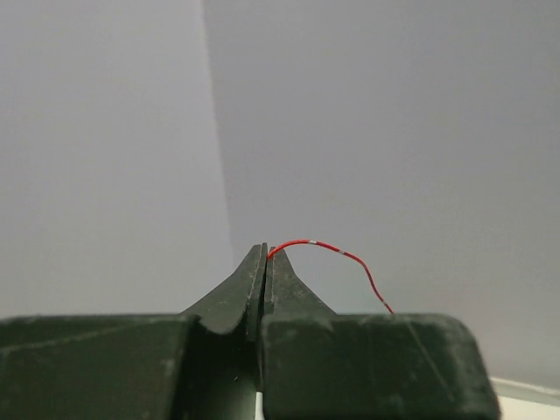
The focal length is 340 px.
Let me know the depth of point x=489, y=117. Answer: 50.1 cm.
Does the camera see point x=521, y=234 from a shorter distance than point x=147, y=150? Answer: No.
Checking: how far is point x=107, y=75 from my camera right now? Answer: 42.3 cm.
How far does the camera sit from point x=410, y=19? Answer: 47.2 cm.
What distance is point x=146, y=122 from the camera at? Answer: 48.2 cm.
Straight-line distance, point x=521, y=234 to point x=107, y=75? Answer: 66.4 cm.
